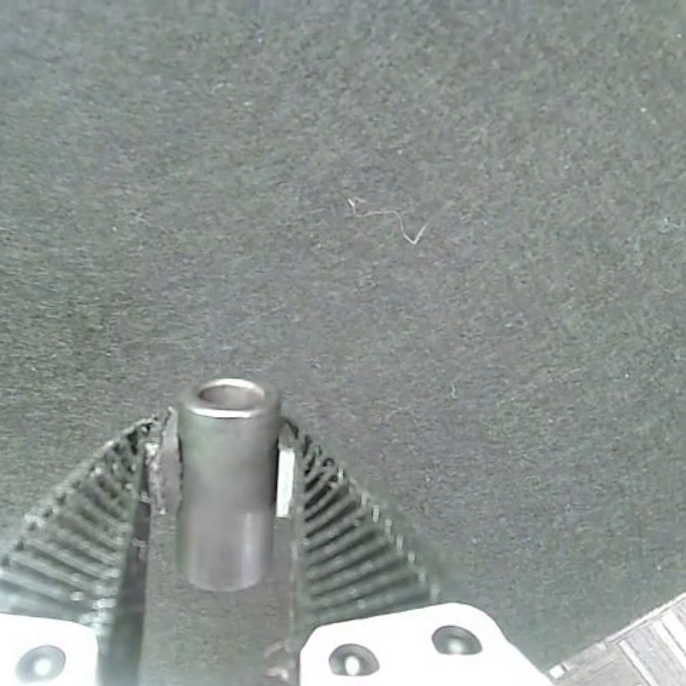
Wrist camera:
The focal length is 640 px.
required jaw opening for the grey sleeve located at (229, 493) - 1.9 cm
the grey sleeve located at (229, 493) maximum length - 4.2 cm
